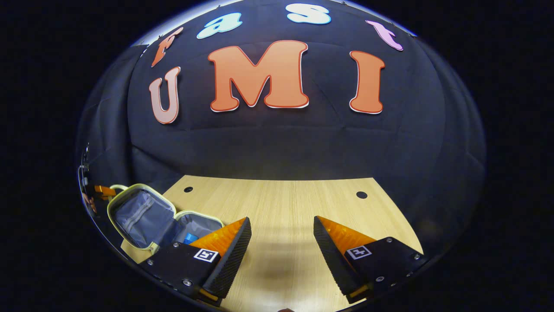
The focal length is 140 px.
Q: Tell me the distance from the viewpoint to the blue skin care product near (190, 238). I need it in cm. Number only.
A: 29.5
Q: Is point (329, 189) or the table near (294, 207) the nearer one?
A: table near (294, 207)
Q: How far is point (310, 186) from where the picture was taken? I need it in cm. Number only.
A: 58.6
